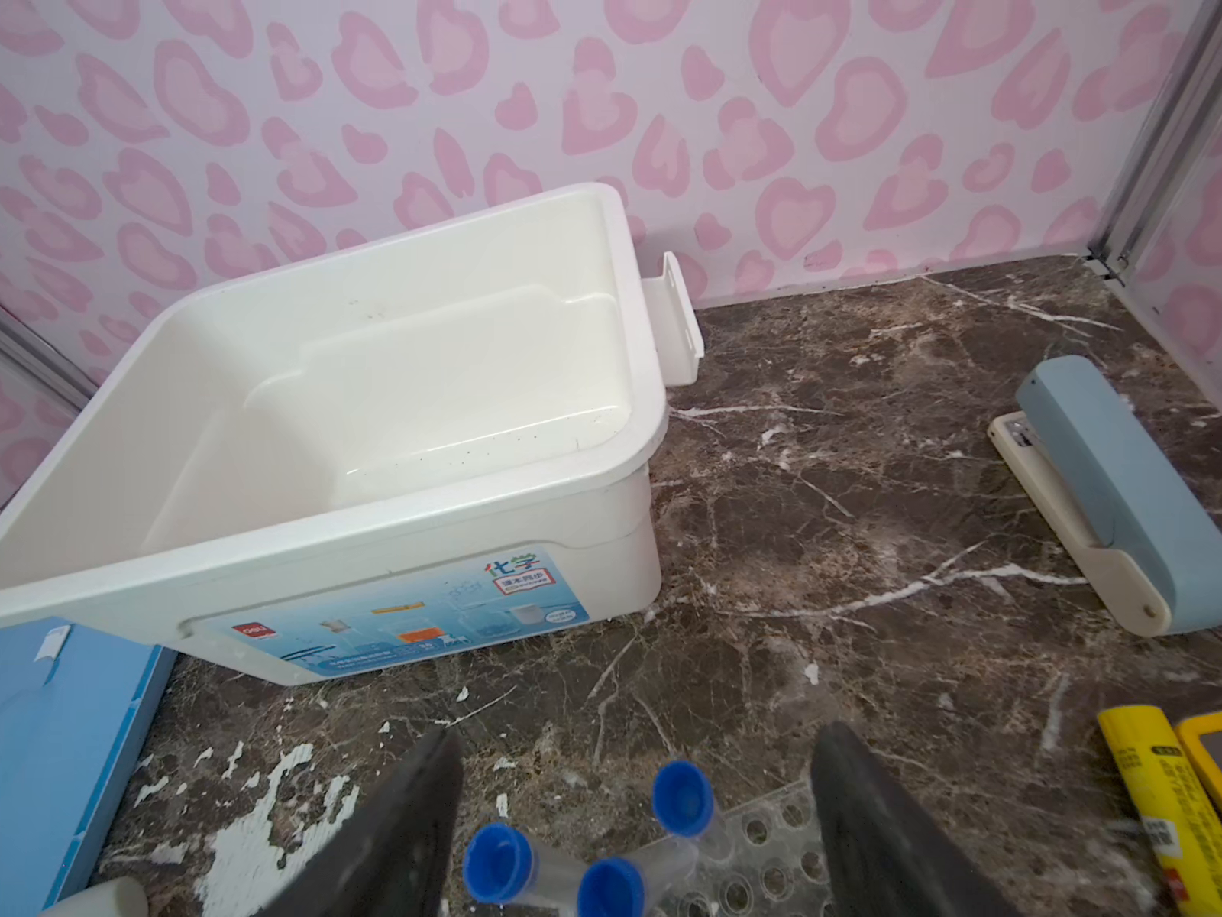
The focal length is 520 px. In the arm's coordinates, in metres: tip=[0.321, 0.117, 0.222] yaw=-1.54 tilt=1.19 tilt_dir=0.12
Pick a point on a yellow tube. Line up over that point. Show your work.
Yellow tube: pixel (1158, 802)
Where the gripper would land: (669, 807)
Gap right in the image ≈ 0.193 m
Gap up in the image ≈ 0.014 m
Image right, in the arm's axes = (cos(yaw), sin(yaw)) = (cos(-1.54), sin(-1.54)) = (0.031, -1.000)
Image up, in the arm's axes = (-sin(yaw), cos(yaw)) = (1.000, 0.031)
Move = gap right × image right + gap up × image up = 0.193 × (0.031, -1.000) + 0.014 × (1.000, 0.031) = (0.020, -0.193) m
New position = tip + move = (0.321, 0.117) + (0.020, -0.193) = (0.341, -0.076) m
Length of the move = √(0.020² + (-0.193)²) = 0.194 m
Lined up already (within 0.02 m)? 0.194 ≥ 0.02, so no
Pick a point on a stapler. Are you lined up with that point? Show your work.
Stapler: pixel (1123, 493)
Where the gripper would land: (669, 807)
Gap right in the image ≈ 0.232 m
Gap up in the image ≈ 0.138 m
Image right, in the arm's axes = (cos(yaw), sin(yaw)) = (cos(-1.54), sin(-1.54)) = (0.031, -1.000)
Image up, in the arm's axes = (-sin(yaw), cos(yaw)) = (1.000, 0.031)
Move = gap right × image right + gap up × image up = 0.232 × (0.031, -1.000) + 0.138 × (1.000, 0.031) = (0.145, -0.228) m
New position = tip + move = (0.321, 0.117) + (0.145, -0.228) = (0.466, -0.111) m
Length of the move = √(0.145² + (-0.228)²) = 0.270 m
Lined up (within 0.02 m)? 0.270 ≥ 0.02, so no
